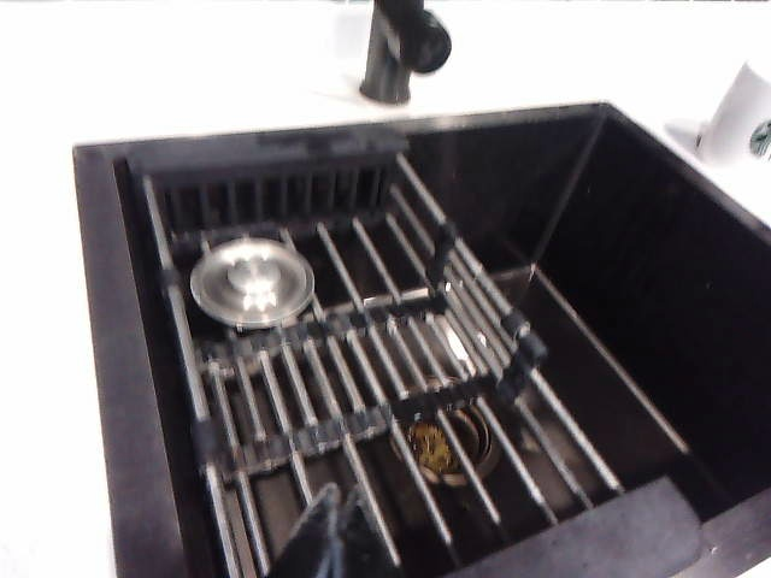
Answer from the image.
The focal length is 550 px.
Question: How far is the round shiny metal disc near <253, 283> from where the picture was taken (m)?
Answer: 0.388 m

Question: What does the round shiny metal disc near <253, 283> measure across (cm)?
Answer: 8.5 cm

